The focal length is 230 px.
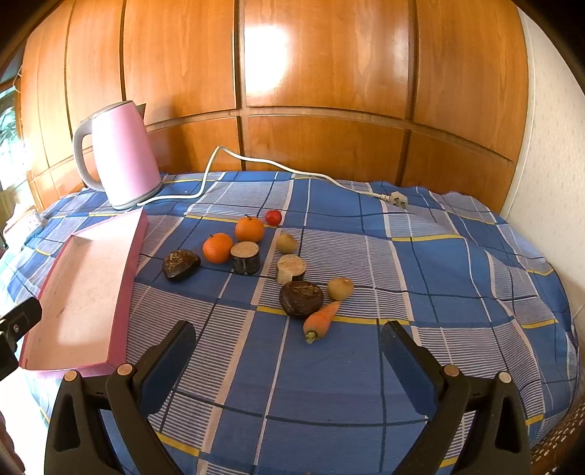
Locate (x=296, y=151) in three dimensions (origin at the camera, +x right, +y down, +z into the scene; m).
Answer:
(0.020, -0.237, 0.475)

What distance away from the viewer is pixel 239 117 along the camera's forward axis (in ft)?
1.461

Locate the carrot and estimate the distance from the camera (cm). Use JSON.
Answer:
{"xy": [320, 318], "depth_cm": 19.4}

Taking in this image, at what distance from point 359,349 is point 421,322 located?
8.1 centimetres

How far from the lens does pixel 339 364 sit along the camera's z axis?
175 mm

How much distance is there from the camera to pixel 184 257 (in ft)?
0.801

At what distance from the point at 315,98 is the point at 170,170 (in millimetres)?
433

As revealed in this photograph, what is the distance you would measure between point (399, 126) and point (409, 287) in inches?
14.72

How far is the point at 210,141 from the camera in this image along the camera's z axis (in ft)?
1.590

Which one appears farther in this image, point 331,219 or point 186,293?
point 331,219

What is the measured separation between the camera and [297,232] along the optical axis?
0.327 metres

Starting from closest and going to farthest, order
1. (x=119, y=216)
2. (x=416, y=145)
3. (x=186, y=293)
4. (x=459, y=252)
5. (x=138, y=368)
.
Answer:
(x=138, y=368)
(x=186, y=293)
(x=459, y=252)
(x=119, y=216)
(x=416, y=145)

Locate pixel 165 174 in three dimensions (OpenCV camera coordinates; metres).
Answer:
(-0.333, -0.221, 0.520)

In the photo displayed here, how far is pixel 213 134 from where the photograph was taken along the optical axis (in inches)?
18.57

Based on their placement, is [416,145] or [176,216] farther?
[416,145]

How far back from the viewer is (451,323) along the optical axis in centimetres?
19.7

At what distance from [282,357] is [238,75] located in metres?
0.539

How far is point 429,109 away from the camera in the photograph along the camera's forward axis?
1.131 feet
